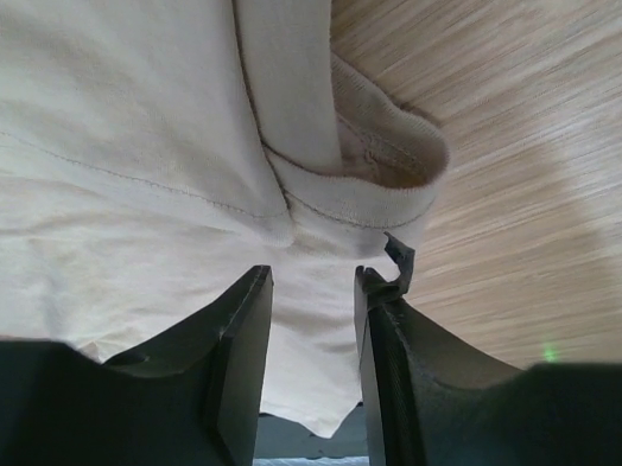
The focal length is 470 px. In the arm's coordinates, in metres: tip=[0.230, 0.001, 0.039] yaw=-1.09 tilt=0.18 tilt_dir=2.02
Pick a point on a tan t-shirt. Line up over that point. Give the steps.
Tan t-shirt: pixel (156, 129)
Where the gripper would land: (319, 241)
Gap right in the image ~ -0.051 m
Gap up in the image ~ 0.037 m
Image right, in the arm's axes = (cos(yaw), sin(yaw)) = (cos(-1.09), sin(-1.09)) = (0.462, -0.887)
Image up, in the arm's axes = (-sin(yaw), cos(yaw)) = (0.887, 0.462)
Move = gap right * image right + gap up * image up = -0.051 * (0.462, -0.887) + 0.037 * (0.887, 0.462) = (0.009, 0.062) m
New position = tip + move = (0.230, 0.001) + (0.009, 0.062) = (0.239, 0.063) m
Distance to move = sqrt(0.009**2 + 0.062**2) = 0.063 m
Lined up already (within 0.02 m)? 0.063 >= 0.02, so no
